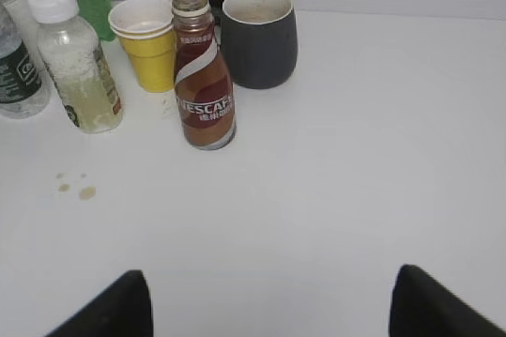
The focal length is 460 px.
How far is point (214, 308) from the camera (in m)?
0.370
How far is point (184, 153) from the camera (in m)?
0.473
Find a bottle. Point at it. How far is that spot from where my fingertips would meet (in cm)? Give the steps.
Where the fingertips would meet: at (273, 304), depth ≈ 12.1 cm
Bottle: at (204, 82), depth ≈ 41.4 cm
Forward = object depth - fingertip depth = 41.4 - 12.1 = 29.3 cm
Right of the fingertips ≈ -6.5 cm
Down from the fingertips ≈ -13.8 cm
Distance = √(forward² + right² + down²) = √(29.3² + (-6.5)² + (-13.8)²) = 33.0 cm
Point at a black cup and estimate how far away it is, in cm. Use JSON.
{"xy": [260, 49], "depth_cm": 49.3}
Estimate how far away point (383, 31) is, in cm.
60.6
